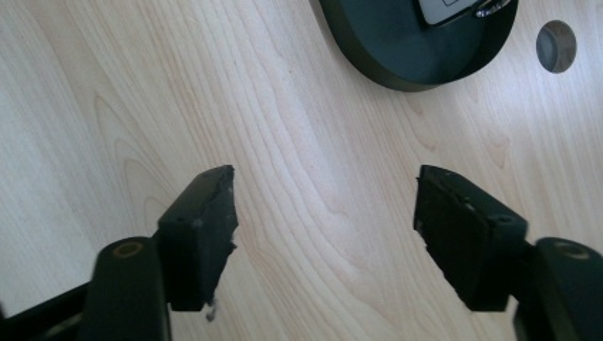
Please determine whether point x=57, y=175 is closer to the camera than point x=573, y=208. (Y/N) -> Y.
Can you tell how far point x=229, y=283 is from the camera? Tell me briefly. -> Approximately 0.232 m.
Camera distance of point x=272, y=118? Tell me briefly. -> I'd say 0.232 m.
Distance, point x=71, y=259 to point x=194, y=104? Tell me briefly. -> I get 0.133 m.
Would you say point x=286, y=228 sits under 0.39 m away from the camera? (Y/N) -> Y.
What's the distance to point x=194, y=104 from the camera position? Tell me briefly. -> 0.218 m, roughly.
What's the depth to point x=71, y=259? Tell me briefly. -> 0.205 m, roughly.
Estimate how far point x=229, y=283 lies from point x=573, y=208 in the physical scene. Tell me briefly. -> Roughly 0.342 m in a straight line.
